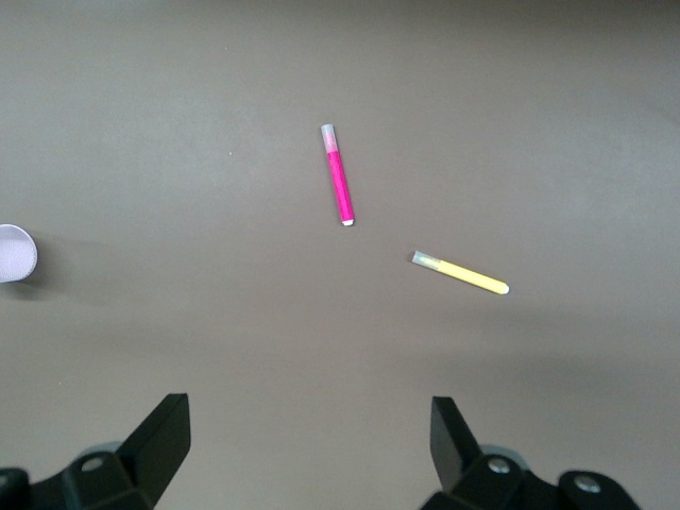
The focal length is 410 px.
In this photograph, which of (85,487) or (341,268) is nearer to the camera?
(85,487)

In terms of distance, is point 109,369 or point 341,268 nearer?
point 341,268

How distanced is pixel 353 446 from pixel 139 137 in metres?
0.53

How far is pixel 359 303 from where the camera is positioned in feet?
1.86

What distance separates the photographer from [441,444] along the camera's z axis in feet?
0.43

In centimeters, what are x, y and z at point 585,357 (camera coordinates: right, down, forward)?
(33.0, 13.7, 55.3)

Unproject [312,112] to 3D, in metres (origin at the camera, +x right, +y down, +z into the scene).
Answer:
(-0.039, -0.191, 0.542)

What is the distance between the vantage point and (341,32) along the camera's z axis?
52.8cm

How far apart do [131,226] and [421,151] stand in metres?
0.41

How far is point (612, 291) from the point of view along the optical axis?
1.775 feet

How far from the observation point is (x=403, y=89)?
1.741 feet

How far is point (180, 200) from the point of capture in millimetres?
567

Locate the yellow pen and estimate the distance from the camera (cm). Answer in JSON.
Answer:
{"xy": [461, 274], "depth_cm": 54.4}

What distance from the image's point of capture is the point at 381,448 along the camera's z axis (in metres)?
0.59

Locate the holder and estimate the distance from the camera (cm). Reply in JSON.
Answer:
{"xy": [16, 252], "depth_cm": 55.4}

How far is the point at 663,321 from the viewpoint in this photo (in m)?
0.54

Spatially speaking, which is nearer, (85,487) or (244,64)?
(85,487)

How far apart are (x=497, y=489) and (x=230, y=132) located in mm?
541

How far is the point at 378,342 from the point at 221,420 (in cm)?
25.9
